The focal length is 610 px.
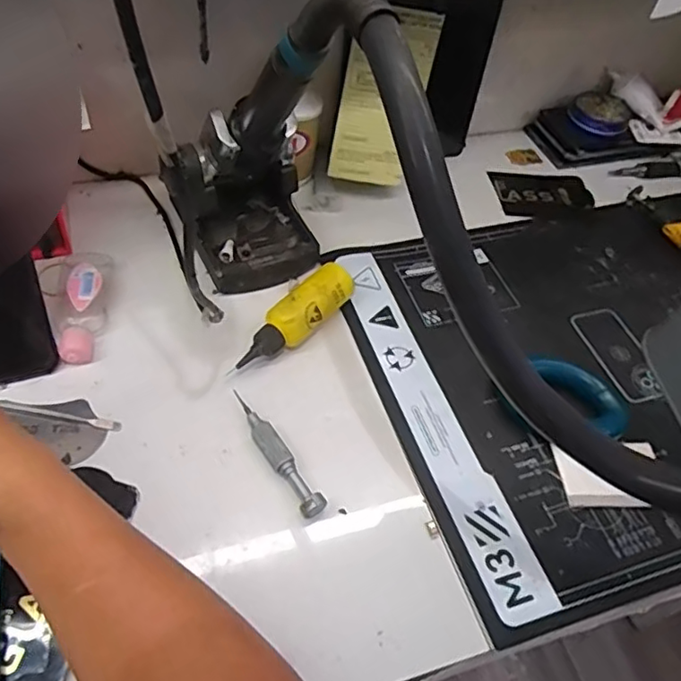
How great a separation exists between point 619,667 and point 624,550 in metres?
0.853

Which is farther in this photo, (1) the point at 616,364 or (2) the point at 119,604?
(1) the point at 616,364

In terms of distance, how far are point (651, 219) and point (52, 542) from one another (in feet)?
2.024

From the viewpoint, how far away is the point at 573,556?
1.384 feet

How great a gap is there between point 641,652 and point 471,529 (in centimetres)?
92.6

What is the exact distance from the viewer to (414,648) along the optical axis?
37.5 centimetres

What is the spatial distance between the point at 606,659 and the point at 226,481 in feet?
3.258

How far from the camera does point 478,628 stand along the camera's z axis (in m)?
0.388

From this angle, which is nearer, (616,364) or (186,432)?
(186,432)

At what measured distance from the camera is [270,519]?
15.99 inches

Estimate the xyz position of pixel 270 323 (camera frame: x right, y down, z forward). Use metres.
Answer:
(-0.056, -0.014, 0.467)

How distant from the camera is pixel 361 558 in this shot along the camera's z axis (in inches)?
15.88

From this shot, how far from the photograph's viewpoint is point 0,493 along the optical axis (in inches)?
10.86

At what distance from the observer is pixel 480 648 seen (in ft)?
1.251

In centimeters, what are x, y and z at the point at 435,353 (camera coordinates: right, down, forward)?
(7.7, 1.0, 50.7)

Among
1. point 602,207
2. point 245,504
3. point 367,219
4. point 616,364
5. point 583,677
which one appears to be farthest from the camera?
point 583,677

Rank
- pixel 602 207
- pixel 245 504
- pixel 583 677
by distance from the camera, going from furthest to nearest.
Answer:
pixel 583 677
pixel 602 207
pixel 245 504

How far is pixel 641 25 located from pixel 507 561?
0.577 m

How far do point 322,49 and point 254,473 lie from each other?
0.273m

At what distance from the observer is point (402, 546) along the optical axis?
1.351ft

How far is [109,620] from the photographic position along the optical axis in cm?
27.8

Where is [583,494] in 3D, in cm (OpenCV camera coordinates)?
(16.9, 10.8, 44.6)
